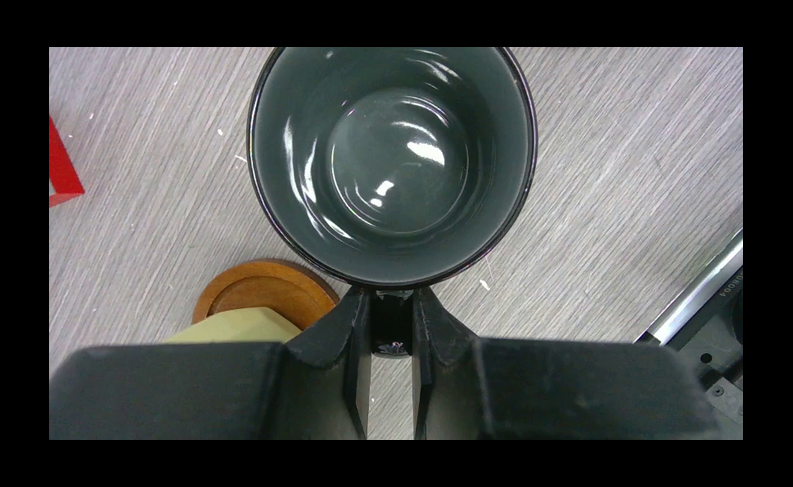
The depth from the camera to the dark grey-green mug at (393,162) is 13.3cm.
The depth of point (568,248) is 21.4cm.
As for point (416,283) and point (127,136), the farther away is point (127,136).
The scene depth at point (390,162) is 13.3cm.
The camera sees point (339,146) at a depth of 13.1cm.
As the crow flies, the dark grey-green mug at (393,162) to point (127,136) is 20.8cm.
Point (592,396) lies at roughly 3.1cm from the camera.
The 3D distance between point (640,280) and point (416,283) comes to 17.3cm.
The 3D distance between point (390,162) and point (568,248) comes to 13.8cm.
